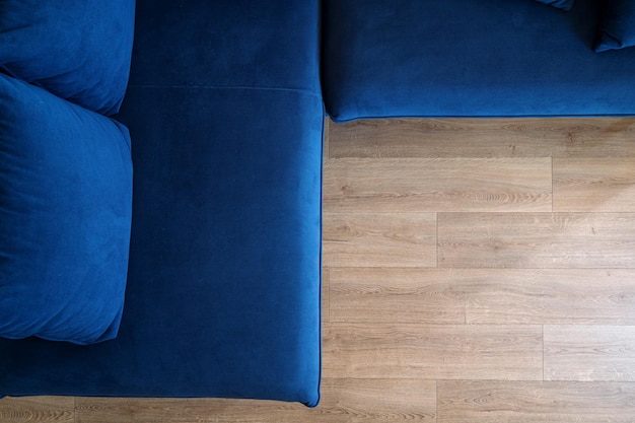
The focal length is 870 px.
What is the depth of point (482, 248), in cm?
296.6
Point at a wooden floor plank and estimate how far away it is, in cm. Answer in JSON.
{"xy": [437, 186], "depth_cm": 298.8}
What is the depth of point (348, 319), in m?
2.98
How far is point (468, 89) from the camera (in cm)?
256.4
